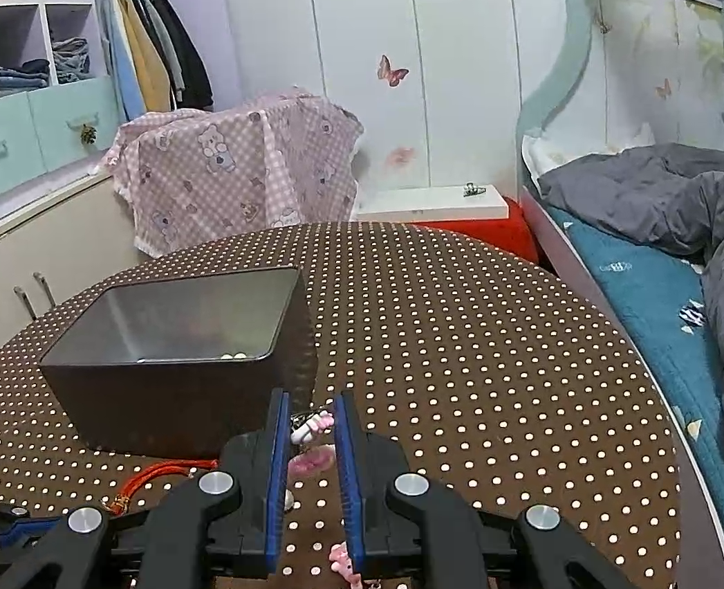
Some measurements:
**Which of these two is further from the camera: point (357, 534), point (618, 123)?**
Point (618, 123)

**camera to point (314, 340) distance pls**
~27.5 cm

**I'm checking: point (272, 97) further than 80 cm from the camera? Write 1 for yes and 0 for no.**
1

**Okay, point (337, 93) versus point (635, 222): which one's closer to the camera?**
Point (635, 222)

